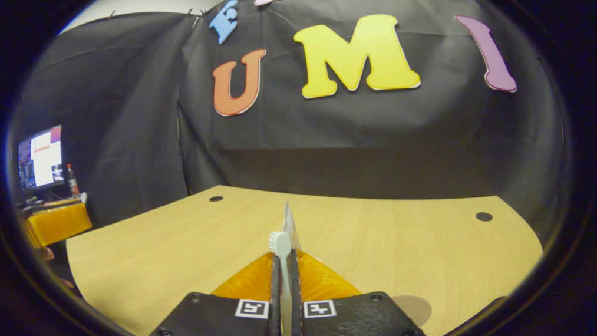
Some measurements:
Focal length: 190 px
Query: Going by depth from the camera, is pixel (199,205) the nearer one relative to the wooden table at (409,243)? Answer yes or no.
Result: No.
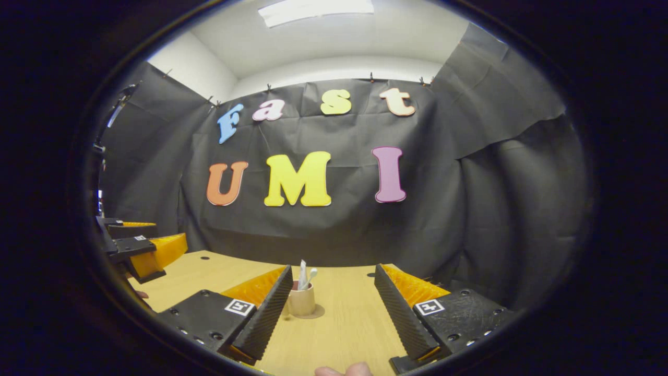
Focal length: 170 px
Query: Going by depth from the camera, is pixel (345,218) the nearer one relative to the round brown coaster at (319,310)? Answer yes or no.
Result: No.
